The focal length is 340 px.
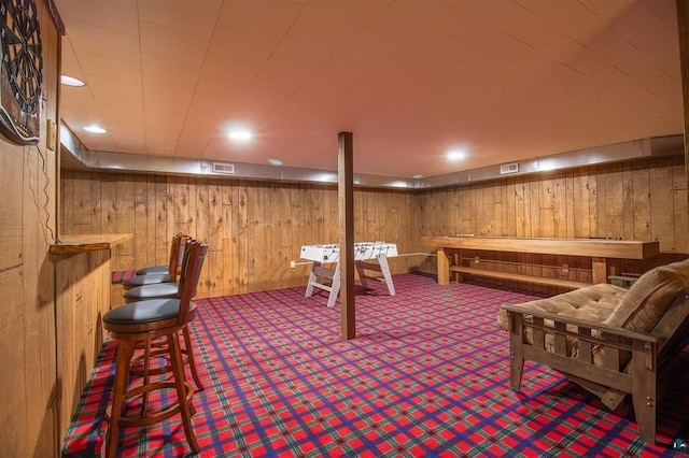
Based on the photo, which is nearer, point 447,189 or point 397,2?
point 397,2

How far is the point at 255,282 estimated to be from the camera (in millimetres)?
5730

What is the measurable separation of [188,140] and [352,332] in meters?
2.78

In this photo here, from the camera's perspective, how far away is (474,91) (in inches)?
100.0

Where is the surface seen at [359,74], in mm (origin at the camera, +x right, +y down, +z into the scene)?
(95, -1007, 2229)

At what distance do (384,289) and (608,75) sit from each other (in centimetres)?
417

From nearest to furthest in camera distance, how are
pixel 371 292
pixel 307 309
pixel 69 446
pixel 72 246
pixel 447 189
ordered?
pixel 72 246, pixel 69 446, pixel 307 309, pixel 371 292, pixel 447 189

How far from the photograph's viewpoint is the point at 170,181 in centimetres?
508

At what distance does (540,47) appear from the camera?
1894 millimetres

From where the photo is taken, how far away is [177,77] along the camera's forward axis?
2.23 meters

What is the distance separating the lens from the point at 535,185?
560 centimetres

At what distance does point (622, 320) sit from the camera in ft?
5.98

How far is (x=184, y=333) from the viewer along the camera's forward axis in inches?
86.2

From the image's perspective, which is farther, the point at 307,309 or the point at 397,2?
the point at 307,309

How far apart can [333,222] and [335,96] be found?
3.98 m

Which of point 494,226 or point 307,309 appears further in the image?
point 494,226

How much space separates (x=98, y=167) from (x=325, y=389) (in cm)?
402

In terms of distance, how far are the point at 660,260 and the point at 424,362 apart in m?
3.90

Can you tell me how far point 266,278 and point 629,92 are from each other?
5118 millimetres

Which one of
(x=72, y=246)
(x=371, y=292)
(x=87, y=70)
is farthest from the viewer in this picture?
(x=371, y=292)

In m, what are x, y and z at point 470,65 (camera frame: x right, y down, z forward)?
(0.78, -1.01, 2.11)

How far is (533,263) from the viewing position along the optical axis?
220 inches

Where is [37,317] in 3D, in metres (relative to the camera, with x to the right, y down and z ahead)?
(-1.20, 0.35, 1.33)
